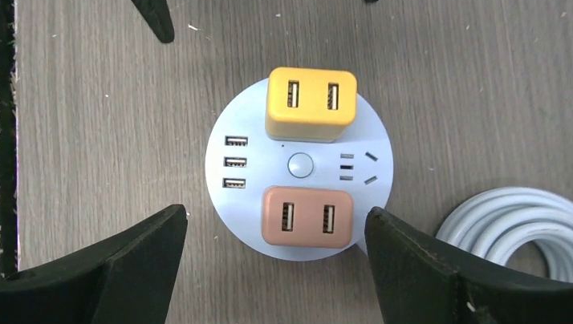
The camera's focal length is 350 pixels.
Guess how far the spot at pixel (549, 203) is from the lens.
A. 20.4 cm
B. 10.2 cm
A
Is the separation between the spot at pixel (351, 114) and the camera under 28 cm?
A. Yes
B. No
A
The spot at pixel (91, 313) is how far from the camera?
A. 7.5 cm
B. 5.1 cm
A
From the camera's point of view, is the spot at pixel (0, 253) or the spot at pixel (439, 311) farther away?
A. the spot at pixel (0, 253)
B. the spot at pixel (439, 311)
A
